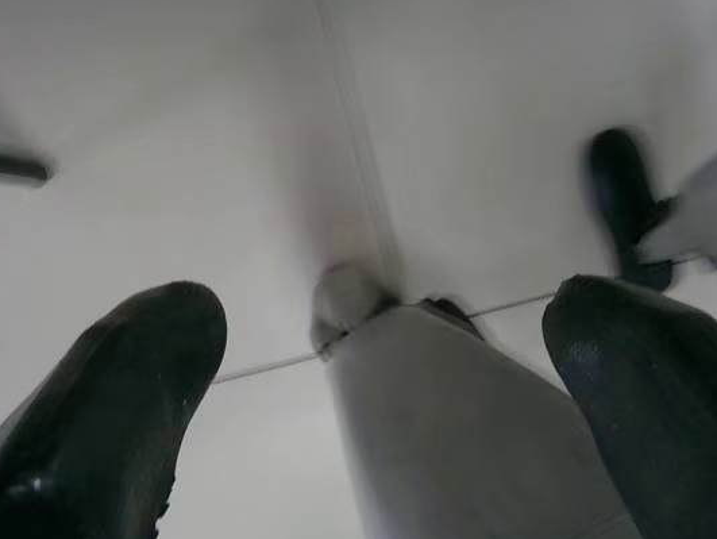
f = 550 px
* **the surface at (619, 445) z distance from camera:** 8.1 centimetres
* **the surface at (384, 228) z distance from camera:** 63.0 centimetres
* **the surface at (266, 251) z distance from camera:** 63.4 centimetres
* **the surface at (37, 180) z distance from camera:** 60.2 centimetres
